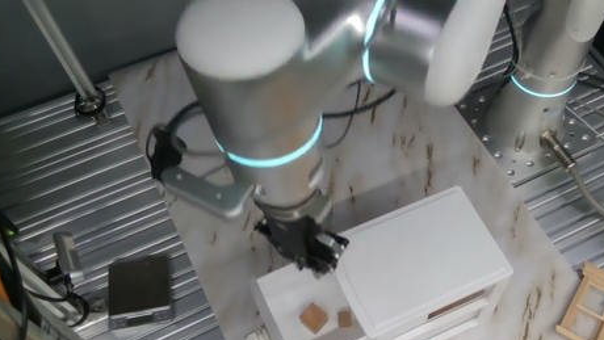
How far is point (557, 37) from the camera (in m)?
0.963
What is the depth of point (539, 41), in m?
0.990
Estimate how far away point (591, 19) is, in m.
0.922
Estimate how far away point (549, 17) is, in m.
0.947
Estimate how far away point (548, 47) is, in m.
0.987
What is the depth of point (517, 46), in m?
1.045
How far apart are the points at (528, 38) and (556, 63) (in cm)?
6.2
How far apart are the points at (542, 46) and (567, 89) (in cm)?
12.7
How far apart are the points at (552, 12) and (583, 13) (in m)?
0.054
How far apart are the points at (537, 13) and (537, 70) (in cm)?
9.7
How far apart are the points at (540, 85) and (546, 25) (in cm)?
12.3
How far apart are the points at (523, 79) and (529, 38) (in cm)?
8.3
